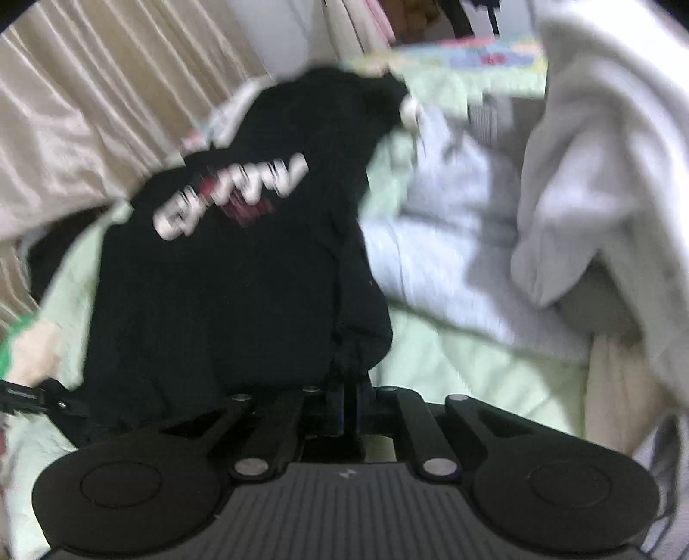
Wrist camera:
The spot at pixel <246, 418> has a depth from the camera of 3.1 inches.
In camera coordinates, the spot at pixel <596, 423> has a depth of 5.2 inches.
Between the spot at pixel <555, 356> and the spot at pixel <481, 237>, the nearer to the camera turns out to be the spot at pixel <555, 356>.
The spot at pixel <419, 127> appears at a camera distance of 11.4 inches.
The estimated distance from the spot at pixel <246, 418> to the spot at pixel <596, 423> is 7.2 inches.
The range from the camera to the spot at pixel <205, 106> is 42.8 inches.
